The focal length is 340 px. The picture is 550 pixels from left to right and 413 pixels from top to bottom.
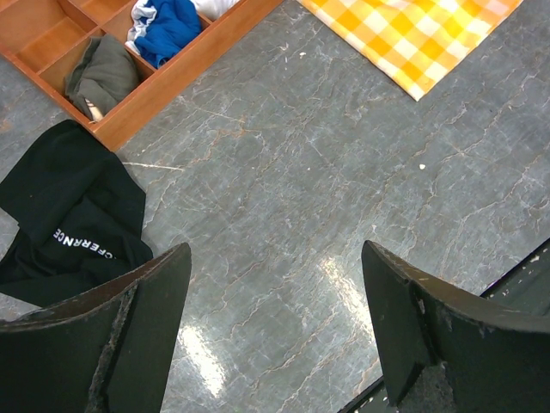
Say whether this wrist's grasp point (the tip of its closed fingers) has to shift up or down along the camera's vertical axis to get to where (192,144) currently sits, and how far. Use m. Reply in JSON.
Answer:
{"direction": "up", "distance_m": 0.089}

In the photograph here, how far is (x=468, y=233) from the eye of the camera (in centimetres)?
37.9

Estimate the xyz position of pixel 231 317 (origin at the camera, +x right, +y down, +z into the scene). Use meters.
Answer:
(-0.047, 0.108, 0.332)

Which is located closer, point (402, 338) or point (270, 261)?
point (402, 338)

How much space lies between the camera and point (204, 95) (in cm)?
39.5

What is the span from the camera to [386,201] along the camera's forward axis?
1.246ft

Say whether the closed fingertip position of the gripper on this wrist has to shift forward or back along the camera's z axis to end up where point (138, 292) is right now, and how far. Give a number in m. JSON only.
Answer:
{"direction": "back", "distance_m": 0.056}

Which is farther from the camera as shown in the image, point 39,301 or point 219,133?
point 219,133

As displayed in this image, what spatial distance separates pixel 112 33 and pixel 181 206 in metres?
0.21

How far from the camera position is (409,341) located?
9.4 centimetres

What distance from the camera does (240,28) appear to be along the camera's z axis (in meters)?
0.41

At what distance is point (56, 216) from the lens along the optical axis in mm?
312

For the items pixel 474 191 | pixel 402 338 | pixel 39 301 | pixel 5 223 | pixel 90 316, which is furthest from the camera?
pixel 474 191

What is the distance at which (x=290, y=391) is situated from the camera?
0.32 meters

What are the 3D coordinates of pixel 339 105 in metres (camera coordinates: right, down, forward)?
(0.073, -0.124, 0.407)

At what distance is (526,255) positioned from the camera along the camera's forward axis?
379 mm

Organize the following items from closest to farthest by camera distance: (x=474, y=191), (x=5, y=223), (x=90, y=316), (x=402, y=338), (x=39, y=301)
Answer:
(x=90, y=316), (x=402, y=338), (x=39, y=301), (x=5, y=223), (x=474, y=191)

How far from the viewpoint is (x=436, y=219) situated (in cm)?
38.0

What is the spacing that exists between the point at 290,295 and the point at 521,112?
0.38 metres

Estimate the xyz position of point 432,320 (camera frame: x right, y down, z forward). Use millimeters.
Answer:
(37, 27, 80)

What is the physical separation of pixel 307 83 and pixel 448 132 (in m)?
0.18

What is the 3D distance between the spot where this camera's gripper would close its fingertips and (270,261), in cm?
20.4

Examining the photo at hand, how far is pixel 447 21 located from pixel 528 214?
0.27 m

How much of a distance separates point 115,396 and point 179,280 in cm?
5.3

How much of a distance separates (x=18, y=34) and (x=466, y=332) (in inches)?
19.70

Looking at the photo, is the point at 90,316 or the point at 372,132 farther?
the point at 372,132

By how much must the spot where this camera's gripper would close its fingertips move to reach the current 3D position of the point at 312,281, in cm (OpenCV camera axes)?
(3.6, 5.8, 19.9)
